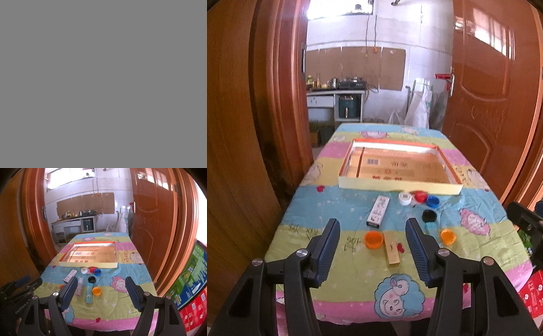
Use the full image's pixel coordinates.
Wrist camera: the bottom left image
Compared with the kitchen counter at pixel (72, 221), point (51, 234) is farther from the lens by 50.4 centimeters.
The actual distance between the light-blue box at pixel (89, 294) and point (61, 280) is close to 15.3 centimeters.
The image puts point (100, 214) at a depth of 202.7 centimeters.
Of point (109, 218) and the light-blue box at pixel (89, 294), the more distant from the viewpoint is point (109, 218).
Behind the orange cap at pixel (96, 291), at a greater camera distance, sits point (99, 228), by 198.3 centimeters.
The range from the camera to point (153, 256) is 64.1 centimeters.
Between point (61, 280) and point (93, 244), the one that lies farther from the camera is point (93, 244).
